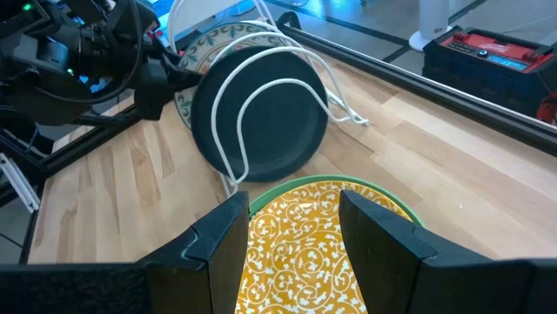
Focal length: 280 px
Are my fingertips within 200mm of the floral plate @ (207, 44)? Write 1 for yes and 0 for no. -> 0
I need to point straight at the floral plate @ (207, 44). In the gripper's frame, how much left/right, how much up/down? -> left by 10.9cm, up by 6.0cm
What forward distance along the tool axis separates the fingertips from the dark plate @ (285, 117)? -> 29.6cm
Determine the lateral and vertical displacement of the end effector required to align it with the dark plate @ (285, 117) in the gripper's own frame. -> left by 0.1cm, down by 3.5cm
